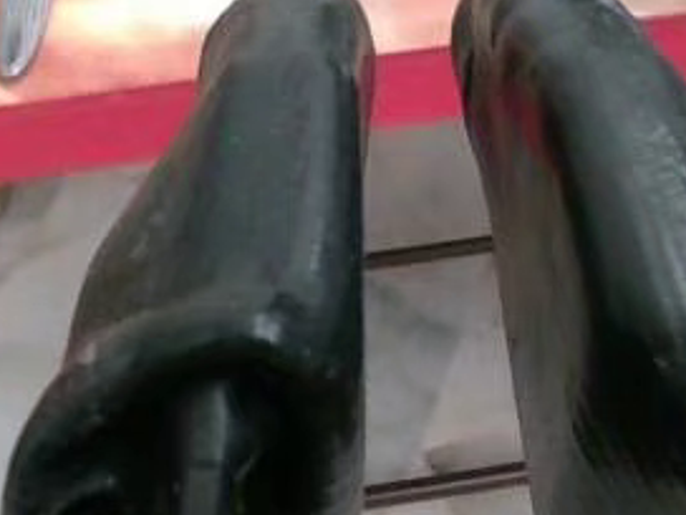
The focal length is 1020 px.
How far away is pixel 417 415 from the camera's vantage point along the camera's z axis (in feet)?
3.59

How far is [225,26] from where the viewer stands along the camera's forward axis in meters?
0.10

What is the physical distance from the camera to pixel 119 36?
0.21 metres

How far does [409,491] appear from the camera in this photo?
1022 mm

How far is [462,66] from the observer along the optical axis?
10.5cm

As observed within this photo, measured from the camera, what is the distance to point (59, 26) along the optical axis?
219mm

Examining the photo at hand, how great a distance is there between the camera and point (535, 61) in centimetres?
7.9

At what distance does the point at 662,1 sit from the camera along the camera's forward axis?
7.90 inches

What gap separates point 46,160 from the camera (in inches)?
8.33
